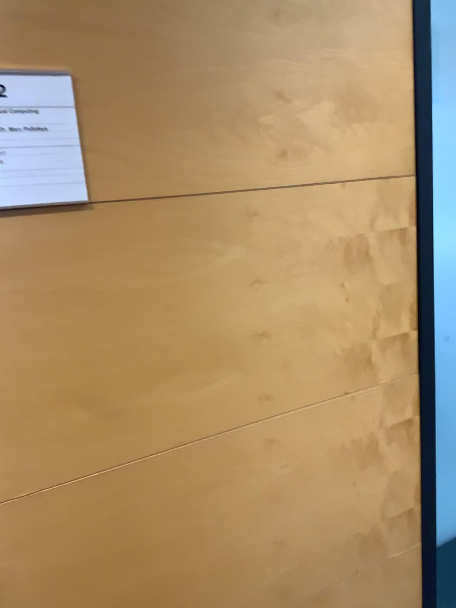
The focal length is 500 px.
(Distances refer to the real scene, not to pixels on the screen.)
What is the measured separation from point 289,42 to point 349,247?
45 cm

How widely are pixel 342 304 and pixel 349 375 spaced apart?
18 cm

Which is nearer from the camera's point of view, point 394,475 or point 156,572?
point 156,572

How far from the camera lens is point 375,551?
1335 millimetres

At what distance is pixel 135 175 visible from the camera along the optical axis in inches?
36.2

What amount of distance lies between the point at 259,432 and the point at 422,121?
823mm

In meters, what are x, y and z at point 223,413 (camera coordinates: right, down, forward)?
(-0.01, 0.25, 1.07)

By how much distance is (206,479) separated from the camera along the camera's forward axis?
1.07 meters

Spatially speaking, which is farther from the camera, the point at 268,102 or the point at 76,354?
the point at 268,102

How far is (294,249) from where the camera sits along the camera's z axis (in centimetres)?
110

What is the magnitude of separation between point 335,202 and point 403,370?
0.49 meters

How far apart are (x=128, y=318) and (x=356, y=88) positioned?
71 centimetres

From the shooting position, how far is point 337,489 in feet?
4.08

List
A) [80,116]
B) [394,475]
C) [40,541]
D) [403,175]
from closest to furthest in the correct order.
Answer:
[80,116], [40,541], [403,175], [394,475]

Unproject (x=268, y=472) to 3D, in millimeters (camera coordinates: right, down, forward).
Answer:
(94, 398, 1145)

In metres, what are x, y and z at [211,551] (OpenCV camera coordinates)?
(-0.03, 0.55, 1.10)

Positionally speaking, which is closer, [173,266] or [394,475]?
[173,266]

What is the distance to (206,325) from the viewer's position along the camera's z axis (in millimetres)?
1025

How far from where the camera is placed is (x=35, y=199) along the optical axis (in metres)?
0.84

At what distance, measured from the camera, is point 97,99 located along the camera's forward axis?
87cm

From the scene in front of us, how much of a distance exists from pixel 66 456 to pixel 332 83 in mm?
926

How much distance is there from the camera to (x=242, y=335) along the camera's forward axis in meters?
1.06

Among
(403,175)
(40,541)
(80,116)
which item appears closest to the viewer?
(80,116)
